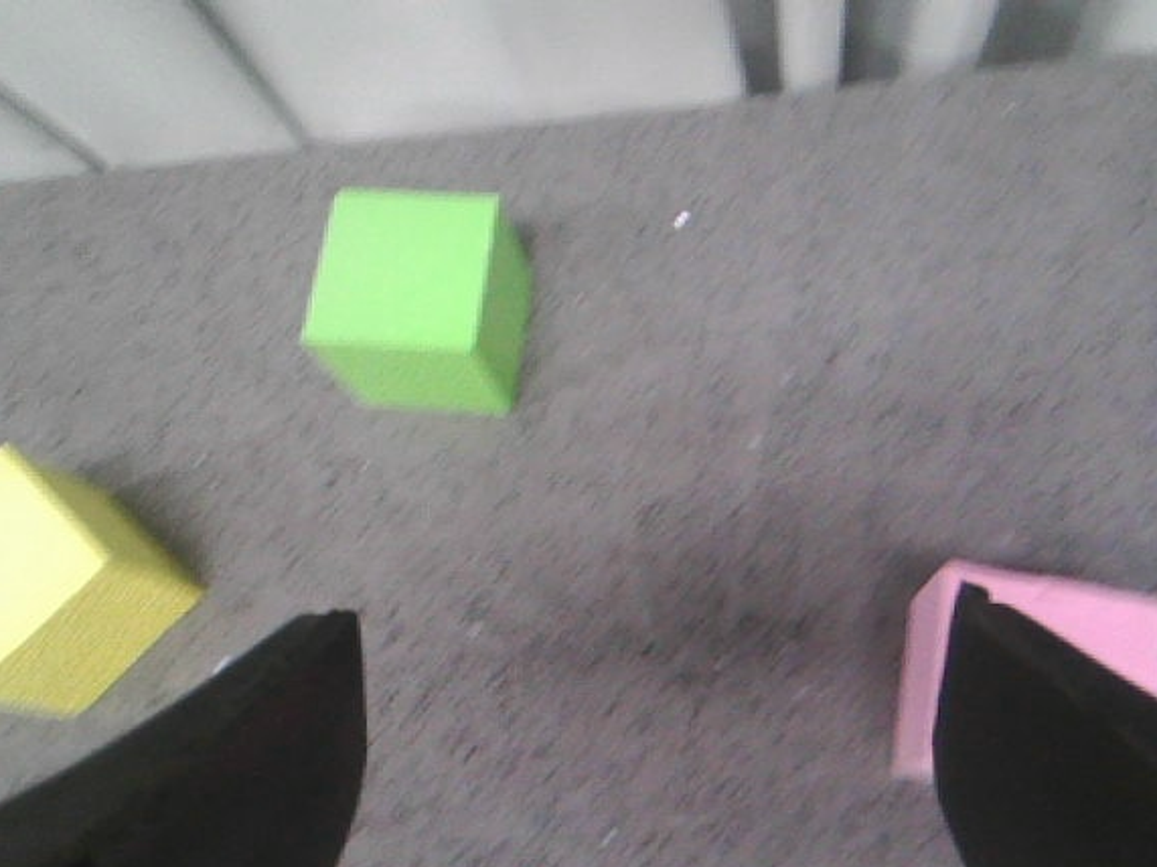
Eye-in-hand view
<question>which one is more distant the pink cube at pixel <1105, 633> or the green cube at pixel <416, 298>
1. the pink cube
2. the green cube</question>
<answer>2</answer>
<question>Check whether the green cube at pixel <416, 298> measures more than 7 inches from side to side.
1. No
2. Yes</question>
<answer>1</answer>
